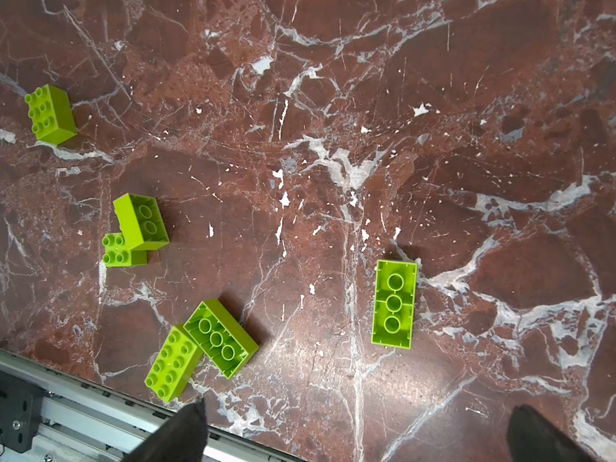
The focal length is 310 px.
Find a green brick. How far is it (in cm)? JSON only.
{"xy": [220, 336], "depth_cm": 28.0}
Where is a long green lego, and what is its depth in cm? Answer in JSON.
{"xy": [396, 274], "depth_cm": 24.6}
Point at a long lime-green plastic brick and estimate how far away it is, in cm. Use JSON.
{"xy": [120, 257], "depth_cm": 30.6}
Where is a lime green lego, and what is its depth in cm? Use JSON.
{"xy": [53, 128], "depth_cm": 32.5}
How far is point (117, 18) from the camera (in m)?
0.331
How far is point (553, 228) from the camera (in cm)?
24.1
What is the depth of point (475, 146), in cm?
25.3
